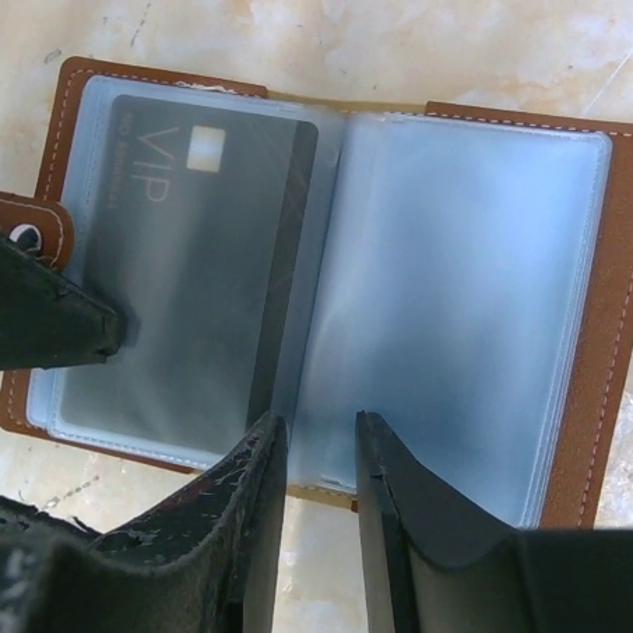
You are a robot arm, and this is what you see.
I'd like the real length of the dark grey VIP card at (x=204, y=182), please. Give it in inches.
Approximately 3.5 inches.
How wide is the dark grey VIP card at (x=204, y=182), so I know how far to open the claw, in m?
Approximately 0.057 metres.
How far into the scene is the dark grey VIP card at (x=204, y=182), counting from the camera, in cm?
Approximately 15.6 centimetres.
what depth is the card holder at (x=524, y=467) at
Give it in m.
Approximately 0.148 metres.
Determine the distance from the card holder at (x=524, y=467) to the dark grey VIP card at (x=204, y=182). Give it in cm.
Approximately 10.8 centimetres.
